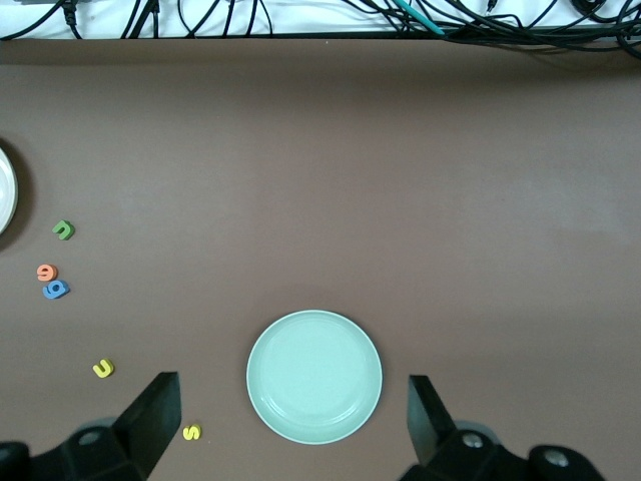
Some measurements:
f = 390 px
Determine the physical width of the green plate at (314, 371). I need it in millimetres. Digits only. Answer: 198
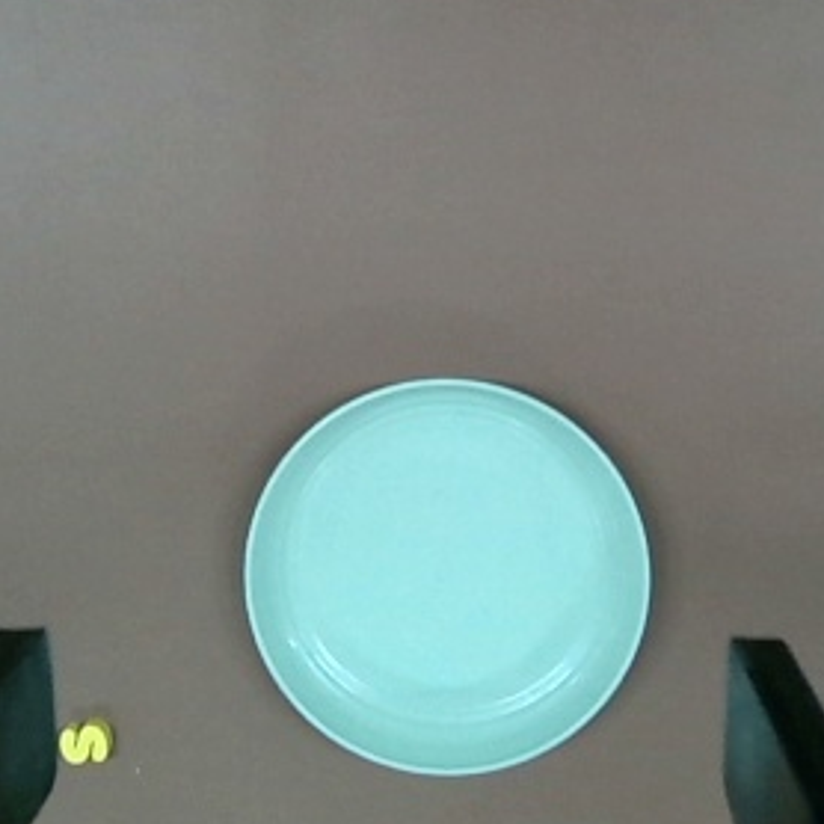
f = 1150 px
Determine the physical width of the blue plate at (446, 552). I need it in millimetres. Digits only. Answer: 197
